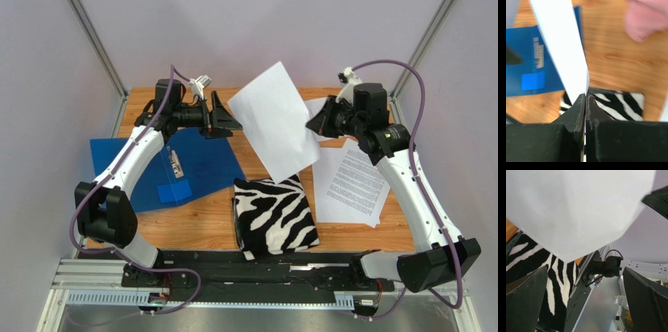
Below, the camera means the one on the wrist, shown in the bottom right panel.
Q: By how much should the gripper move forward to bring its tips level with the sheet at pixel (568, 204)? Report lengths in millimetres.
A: 115 mm.
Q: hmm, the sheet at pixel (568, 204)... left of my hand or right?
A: Left.
